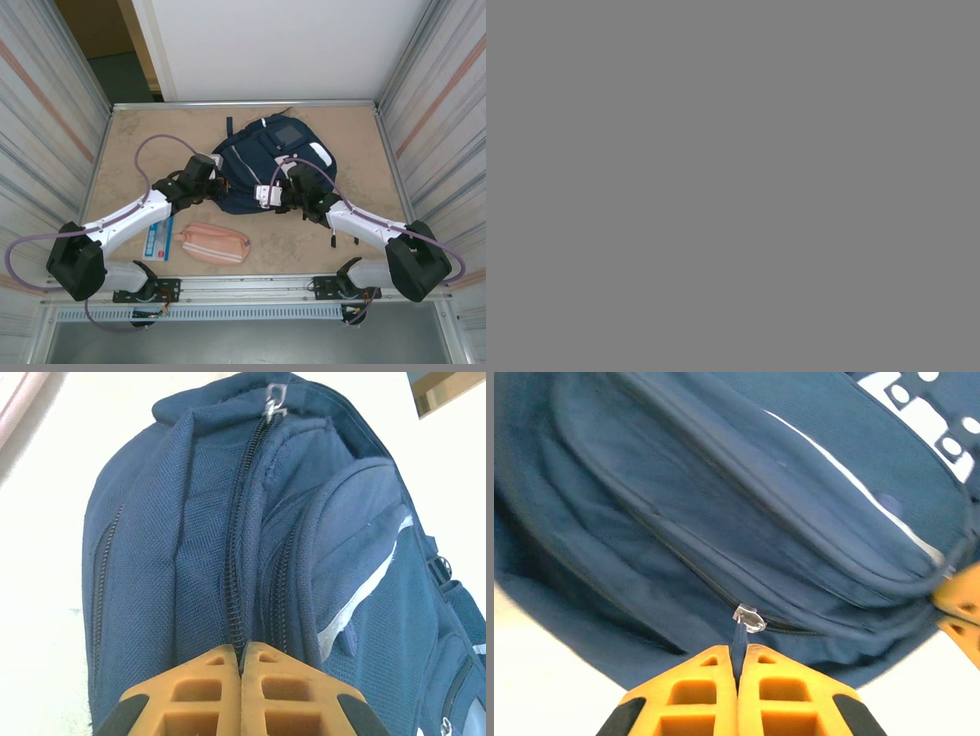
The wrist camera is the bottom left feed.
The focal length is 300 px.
Operator: How far does the hand have to reach forward to get level with the slider at (275, 398) in cm? Roughly is fine.
Robot: 12 centimeters.
Operator: Is the slider at (275, 398) located on the left relative to the gripper in this image?
Robot: No.
Operator: Looking at this wrist-camera photo, should the end effector go up or down to be pointed right at the slider at (275, 398)?
Robot: Up.
